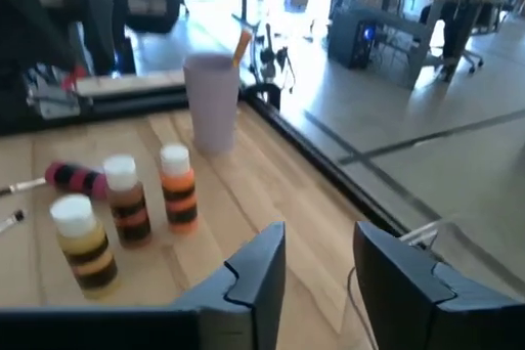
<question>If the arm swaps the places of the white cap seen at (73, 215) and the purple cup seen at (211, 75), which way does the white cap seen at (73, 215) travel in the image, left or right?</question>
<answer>right</answer>
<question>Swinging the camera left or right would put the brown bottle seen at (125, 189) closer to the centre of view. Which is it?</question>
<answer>left</answer>
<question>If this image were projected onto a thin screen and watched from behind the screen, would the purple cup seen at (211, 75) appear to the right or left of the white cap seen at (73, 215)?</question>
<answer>left</answer>
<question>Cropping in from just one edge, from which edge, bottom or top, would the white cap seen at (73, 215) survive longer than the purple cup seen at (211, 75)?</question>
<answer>top</answer>
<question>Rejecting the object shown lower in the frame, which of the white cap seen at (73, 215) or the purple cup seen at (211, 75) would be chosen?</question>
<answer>the purple cup</answer>
